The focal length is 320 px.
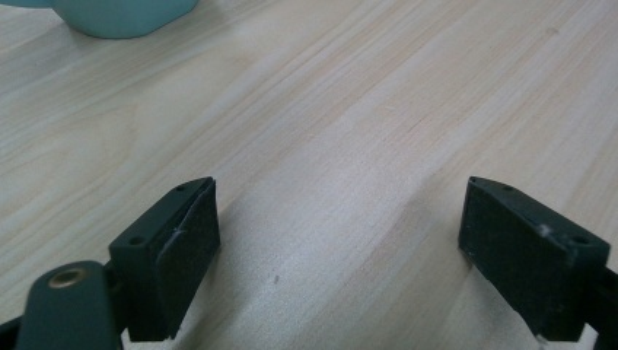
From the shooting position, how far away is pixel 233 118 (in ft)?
0.43

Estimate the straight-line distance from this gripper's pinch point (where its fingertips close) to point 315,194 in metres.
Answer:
0.008

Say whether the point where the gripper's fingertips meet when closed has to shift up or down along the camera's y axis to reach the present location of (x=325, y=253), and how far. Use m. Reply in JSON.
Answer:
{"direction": "down", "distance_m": 0.019}

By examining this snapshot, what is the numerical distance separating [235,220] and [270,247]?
0.051 feet

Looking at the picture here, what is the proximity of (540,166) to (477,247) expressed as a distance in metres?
0.06

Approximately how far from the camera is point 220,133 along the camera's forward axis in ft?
0.42

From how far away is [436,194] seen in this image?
0.380 feet

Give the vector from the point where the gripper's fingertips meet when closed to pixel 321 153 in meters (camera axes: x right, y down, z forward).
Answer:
(-0.005, -0.016, 0.010)

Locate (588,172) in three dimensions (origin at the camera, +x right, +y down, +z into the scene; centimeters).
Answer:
(10.5, -0.1, 11.8)

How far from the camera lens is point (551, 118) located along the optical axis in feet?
0.43

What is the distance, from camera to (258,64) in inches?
5.69

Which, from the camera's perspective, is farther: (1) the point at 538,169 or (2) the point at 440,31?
(2) the point at 440,31

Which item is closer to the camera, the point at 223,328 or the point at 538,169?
the point at 223,328

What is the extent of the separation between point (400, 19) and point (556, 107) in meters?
0.08

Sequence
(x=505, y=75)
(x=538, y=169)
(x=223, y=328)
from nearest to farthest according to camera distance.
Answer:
(x=223, y=328) < (x=538, y=169) < (x=505, y=75)

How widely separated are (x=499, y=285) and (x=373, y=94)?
88mm

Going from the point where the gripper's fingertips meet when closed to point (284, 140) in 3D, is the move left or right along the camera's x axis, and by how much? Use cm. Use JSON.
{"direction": "left", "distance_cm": 1.9}

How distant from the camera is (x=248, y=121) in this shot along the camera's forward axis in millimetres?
130

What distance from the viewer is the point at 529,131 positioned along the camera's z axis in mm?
128

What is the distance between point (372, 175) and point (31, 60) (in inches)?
6.37

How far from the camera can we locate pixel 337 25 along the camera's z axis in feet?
0.52

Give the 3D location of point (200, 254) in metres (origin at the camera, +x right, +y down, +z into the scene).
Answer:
(-0.028, 0.020, 0.080)

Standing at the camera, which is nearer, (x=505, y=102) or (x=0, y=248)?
(x=0, y=248)

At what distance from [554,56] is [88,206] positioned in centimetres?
20.7

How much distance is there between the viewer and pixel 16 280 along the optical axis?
0.328ft

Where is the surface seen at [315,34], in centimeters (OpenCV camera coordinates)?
(0.3, -6.9, 15.4)

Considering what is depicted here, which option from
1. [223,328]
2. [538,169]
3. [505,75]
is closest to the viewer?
[223,328]
